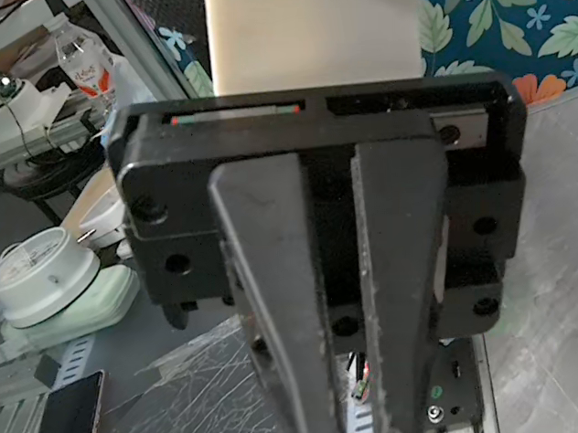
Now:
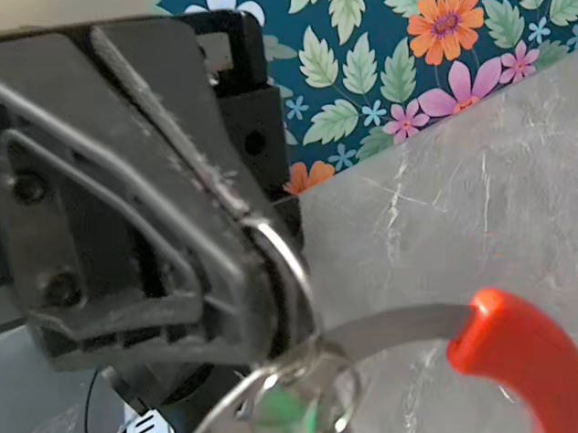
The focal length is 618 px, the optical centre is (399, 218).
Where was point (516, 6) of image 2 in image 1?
out of view
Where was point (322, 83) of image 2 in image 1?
out of view
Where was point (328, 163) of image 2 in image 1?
[561, 78]
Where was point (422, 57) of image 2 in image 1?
out of view
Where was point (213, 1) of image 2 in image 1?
out of view
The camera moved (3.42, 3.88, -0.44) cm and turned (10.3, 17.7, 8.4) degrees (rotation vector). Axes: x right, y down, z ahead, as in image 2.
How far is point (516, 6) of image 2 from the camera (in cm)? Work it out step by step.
Same point in image 1: out of view, so can't triangulate
Estimated depth ≈ 81.1 cm
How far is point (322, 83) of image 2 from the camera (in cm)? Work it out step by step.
Same point in image 1: out of view, so can't triangulate
Estimated depth ≈ 76.4 cm
